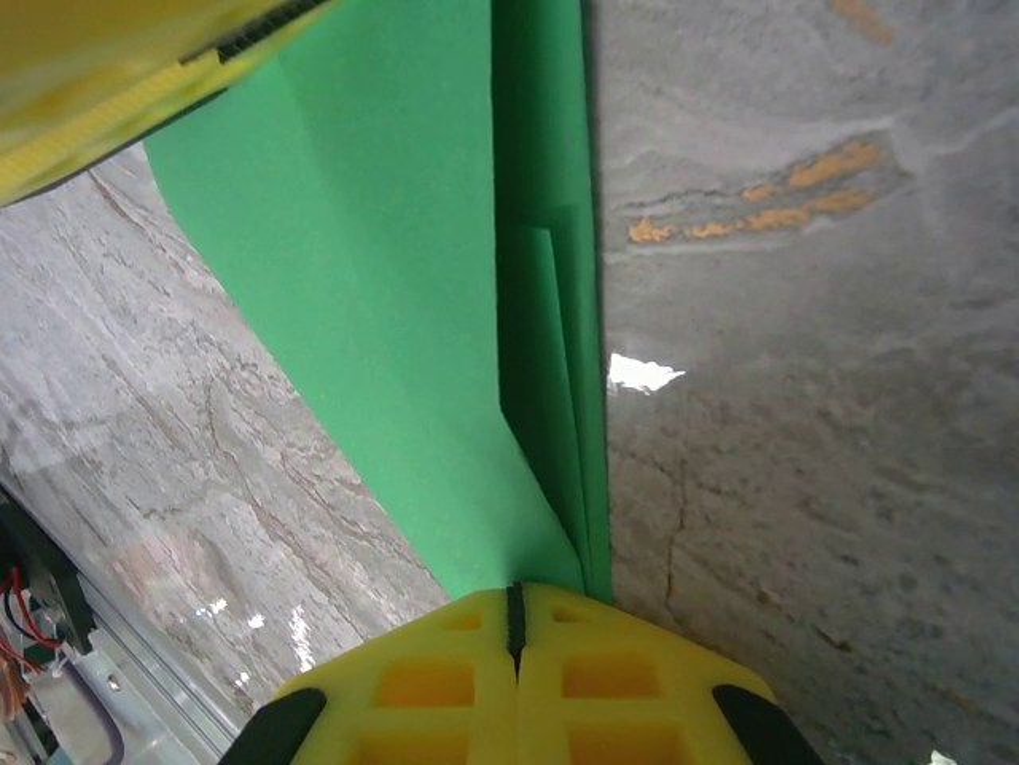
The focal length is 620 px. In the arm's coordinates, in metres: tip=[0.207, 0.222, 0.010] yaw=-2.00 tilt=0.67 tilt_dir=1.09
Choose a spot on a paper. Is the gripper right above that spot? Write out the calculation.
Paper: at (365, 241)
Where the gripper would land: (528, 608)
Offset right in the picture ≈ -0.026 m
Offset up in the picture ≈ 0.054 m
Picture right, in the arm's axes = (cos(yaw), sin(yaw)) = (cos(-2.00), sin(-2.00)) = (-0.416, -0.909)
Picture up, in the arm's axes = (-sin(yaw), cos(yaw)) = (0.909, -0.416)
Move = offset right * picture right + offset up * picture up = -0.026 * (-0.416, -0.909) + 0.054 * (0.909, -0.416) = (0.060, 0.001) m
Goal = tip + move = (0.207, 0.222) + (0.060, 0.001) = (0.267, 0.223) m
Length of the move = sqrt(0.060^2 + 0.001^2) = 0.060 m
Lined up (within 0.02 m)? 0.060 >= 0.02, so no
